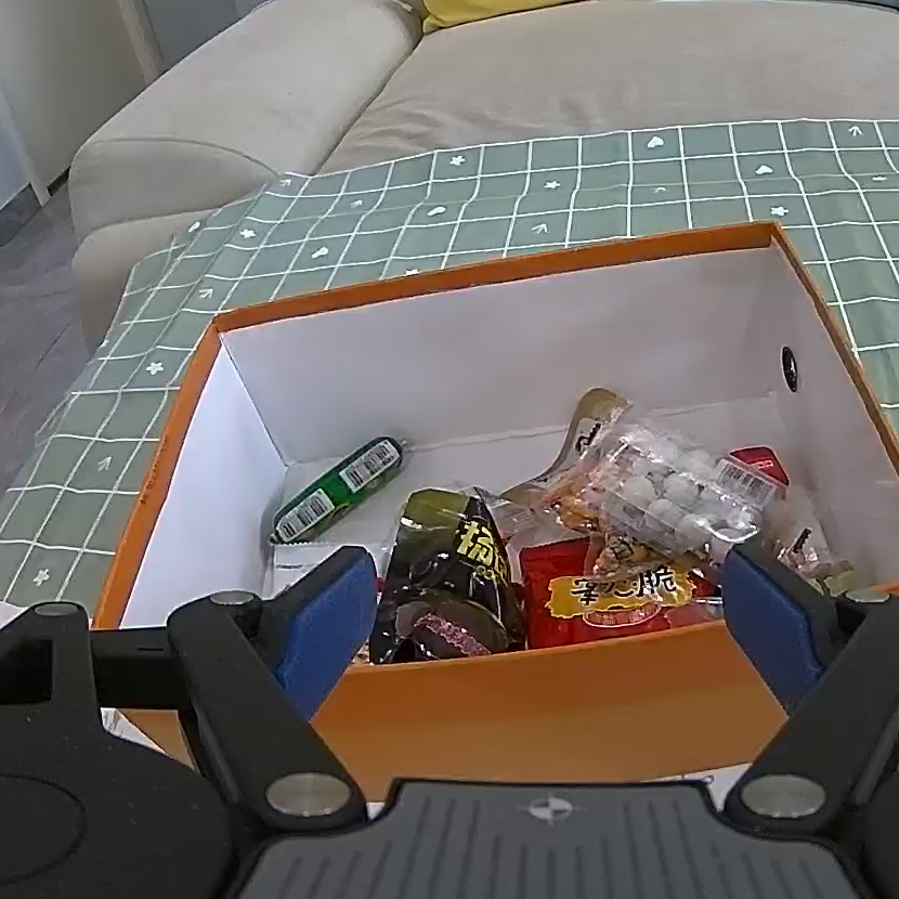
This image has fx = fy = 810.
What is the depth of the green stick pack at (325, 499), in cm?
44.0
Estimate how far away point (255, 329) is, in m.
0.398
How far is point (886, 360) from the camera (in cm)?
45.7
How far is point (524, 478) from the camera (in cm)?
42.8
